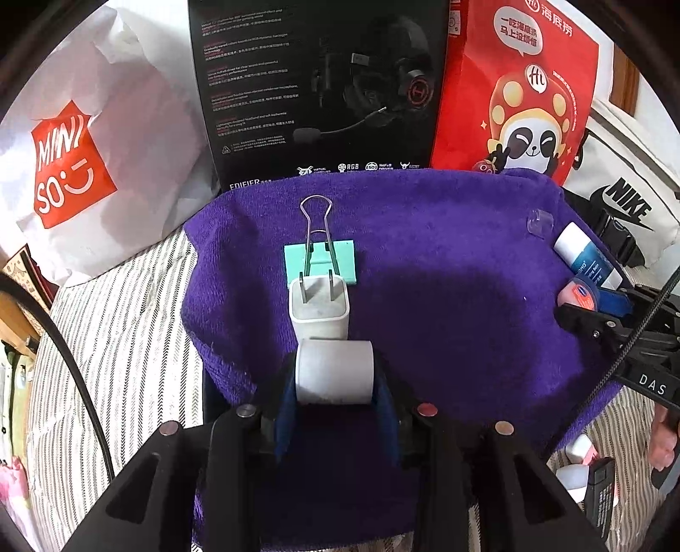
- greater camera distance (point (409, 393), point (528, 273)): Point (528, 273).
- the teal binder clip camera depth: 15.0 centimeters.
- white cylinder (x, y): (335, 372)
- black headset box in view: 1.
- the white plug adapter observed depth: 11.4 centimeters.
